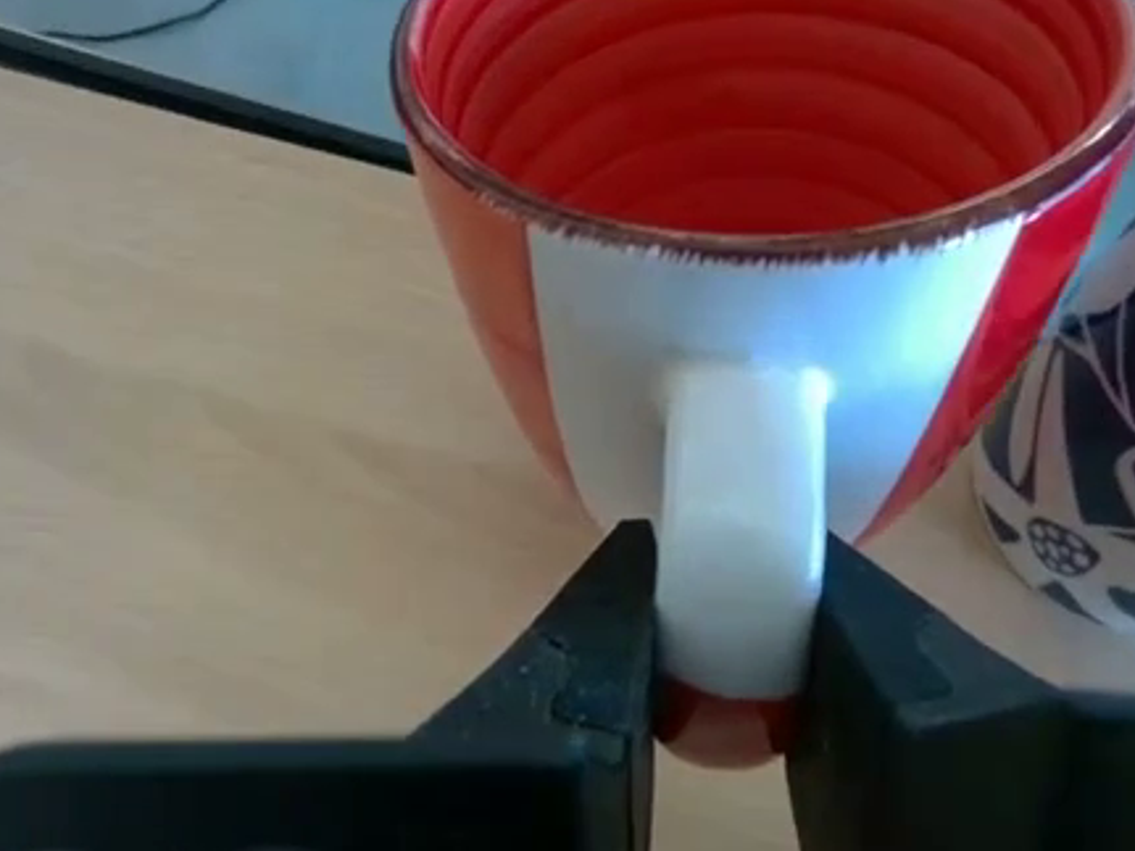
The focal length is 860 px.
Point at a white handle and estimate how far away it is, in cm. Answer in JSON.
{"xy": [741, 522], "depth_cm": 8.0}
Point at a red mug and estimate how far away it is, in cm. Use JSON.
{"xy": [770, 140], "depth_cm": 14.0}
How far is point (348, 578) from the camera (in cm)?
17.3
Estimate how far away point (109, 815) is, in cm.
3.7
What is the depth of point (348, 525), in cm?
17.8
